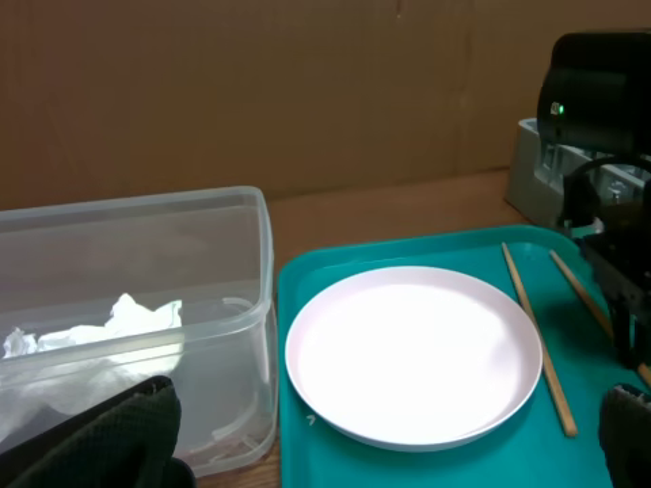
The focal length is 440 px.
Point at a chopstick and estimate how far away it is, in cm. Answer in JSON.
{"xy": [560, 401], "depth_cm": 29.7}
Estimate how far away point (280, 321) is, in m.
0.36
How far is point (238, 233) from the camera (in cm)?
37.3
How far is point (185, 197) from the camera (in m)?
0.35
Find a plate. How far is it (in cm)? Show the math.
Location: (412, 344)
Endpoints: (285, 359), (541, 359)
Apparent size = 541 − 285 = 256 px
True size ≈ 18.1 cm
Depth = focal length × true size ÷ apparent size = 440 × 18.1 ÷ 256 = 31.1 cm
